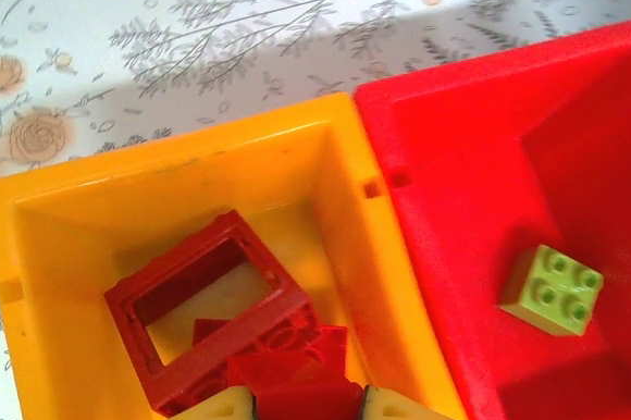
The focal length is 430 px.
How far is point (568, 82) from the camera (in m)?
0.167
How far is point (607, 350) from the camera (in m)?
0.207
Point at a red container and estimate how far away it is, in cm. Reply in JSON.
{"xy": [437, 126], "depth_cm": 17.3}
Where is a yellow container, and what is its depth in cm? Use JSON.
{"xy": [57, 213], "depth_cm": 13.5}
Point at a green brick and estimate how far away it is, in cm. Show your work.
Location: (552, 289)
Opposite edges: (536, 326), (570, 258)
Size in pixels = sqrt((570 - 536)^2 + (326 - 258)^2) = 76 px
Real size: about 3.5 cm
Depth = focal length * real size / size in pixels = 430 * 3.5 / 76 = 19.8 cm
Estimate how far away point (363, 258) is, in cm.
14.5
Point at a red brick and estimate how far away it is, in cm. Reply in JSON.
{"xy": [298, 415], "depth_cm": 7.6}
